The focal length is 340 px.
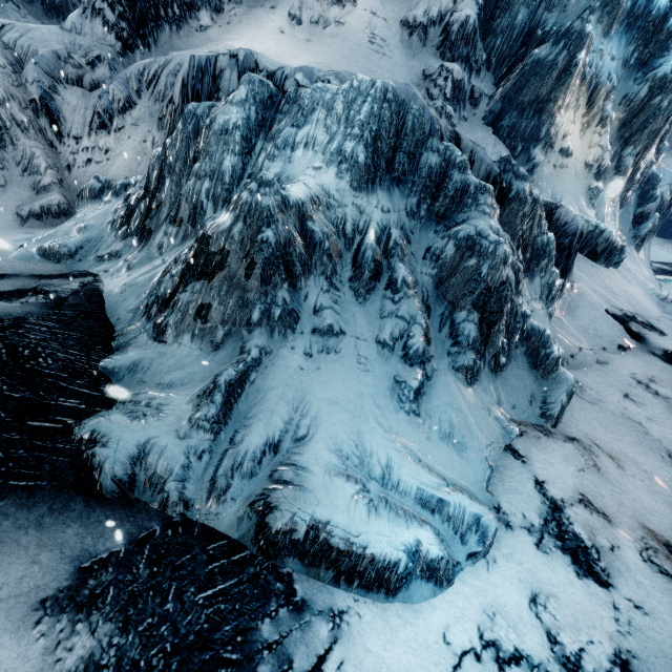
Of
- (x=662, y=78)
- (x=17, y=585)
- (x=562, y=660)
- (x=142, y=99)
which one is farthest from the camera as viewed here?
(x=662, y=78)

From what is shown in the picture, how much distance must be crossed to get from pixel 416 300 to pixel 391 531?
410cm

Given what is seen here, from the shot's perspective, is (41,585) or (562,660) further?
(562,660)

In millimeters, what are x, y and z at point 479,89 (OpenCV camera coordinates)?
(6912, -11874, 16203)

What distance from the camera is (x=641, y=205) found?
18.9 m

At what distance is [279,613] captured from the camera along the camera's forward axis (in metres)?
3.57

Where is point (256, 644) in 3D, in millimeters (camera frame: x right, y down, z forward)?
(-766, 2979, 3248)

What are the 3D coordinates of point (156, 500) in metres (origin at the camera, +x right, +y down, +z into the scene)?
(-2.20, 2.02, 4.12)

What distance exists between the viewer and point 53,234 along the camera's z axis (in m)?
8.52

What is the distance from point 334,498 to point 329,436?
914 mm

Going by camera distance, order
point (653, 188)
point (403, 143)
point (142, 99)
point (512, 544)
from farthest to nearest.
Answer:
point (653, 188), point (142, 99), point (403, 143), point (512, 544)

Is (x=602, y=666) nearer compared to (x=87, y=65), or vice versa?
(x=602, y=666)

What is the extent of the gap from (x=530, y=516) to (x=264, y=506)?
13.3 ft

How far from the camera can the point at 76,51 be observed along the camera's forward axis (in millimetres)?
10469

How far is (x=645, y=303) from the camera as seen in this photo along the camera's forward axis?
48.3ft

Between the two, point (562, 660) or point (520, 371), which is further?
point (520, 371)

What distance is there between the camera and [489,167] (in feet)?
26.7

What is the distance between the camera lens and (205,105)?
7598 mm

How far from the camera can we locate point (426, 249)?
711cm

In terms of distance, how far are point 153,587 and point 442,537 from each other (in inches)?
137

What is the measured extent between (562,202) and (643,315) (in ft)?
19.6

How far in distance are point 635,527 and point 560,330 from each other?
6.01 m

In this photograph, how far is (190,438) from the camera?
4434mm
